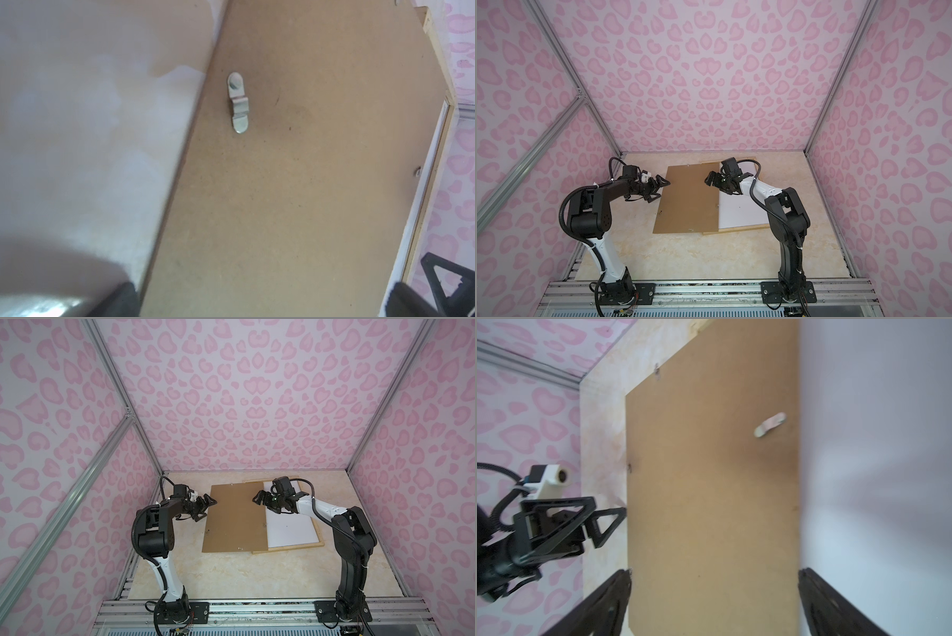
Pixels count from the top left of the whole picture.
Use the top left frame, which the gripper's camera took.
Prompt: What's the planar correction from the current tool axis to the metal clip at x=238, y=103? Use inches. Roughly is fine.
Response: Approximately 0 inches left and 2 inches up.

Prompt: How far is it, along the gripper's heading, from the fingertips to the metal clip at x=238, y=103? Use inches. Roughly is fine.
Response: Still 2 inches.

